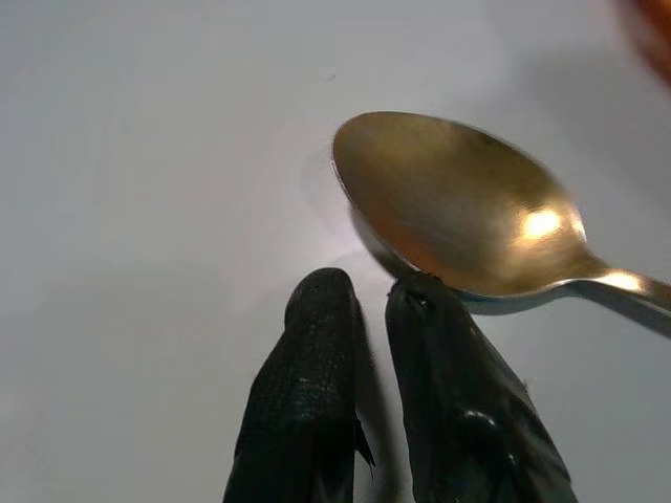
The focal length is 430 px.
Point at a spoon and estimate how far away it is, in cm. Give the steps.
Location: (467, 209)
Edge pixels: (335, 137), (613, 288)
Apparent size = √((613 - 335)² + (288 - 137)²) = 316 px
True size ≈ 7.7 cm
Depth = focal length × true size / apparent size = 430 × 7.7 / 316 = 10.5 cm
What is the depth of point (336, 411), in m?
0.06
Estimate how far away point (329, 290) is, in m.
0.09
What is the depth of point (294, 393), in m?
0.06
